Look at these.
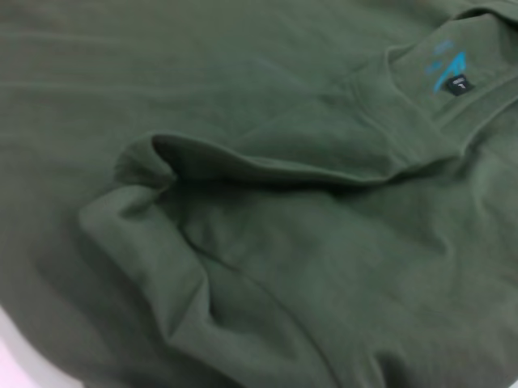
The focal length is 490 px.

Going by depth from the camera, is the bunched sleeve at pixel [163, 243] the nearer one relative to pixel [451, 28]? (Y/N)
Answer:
Y
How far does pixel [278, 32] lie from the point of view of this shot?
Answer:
It's about 361 mm away.
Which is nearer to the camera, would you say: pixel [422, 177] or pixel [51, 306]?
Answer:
Pixel [51, 306] is closer.
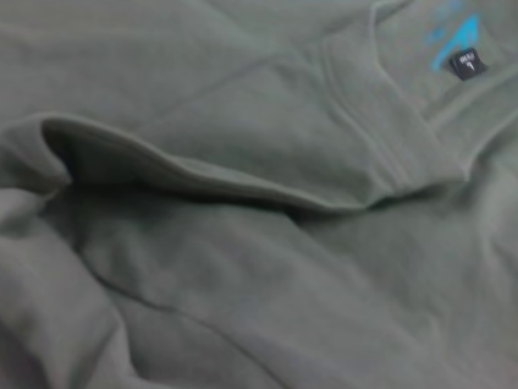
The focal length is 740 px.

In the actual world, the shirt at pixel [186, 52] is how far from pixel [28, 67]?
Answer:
Best guess: 70 mm.
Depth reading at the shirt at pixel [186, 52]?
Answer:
Around 331 mm.
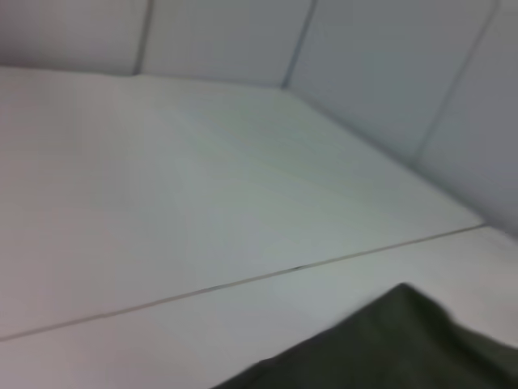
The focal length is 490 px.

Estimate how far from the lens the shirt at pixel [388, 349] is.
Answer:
Estimated at 454 mm.
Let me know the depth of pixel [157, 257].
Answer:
Depth: 487 mm.
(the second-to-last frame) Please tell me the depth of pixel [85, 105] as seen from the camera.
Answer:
It's roughly 304 mm from the lens.
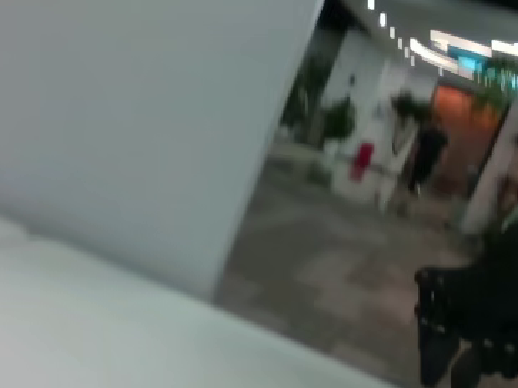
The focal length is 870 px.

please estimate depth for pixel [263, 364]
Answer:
Maybe 773 mm.
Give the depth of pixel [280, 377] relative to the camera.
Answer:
Close to 754 mm.
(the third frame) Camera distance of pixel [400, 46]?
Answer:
993 mm, roughly.
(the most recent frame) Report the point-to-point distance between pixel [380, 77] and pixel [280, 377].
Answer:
It comes to 5846 mm.
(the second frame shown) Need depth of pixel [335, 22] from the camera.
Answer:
Around 364 mm.
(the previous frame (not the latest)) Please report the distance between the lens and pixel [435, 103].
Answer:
I'd estimate 949 mm.
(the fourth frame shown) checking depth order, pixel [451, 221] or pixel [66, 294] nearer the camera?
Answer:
Looks like pixel [66, 294].
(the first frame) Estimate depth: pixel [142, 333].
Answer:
I'd say 222 mm.
